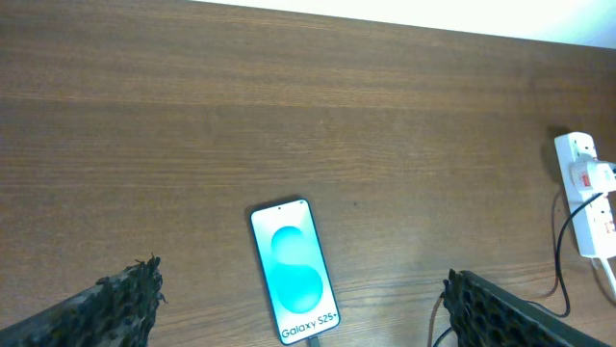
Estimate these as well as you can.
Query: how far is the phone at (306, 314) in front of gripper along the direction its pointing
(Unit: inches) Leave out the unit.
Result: 7.3
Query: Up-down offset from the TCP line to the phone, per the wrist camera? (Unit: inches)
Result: down: 9.3
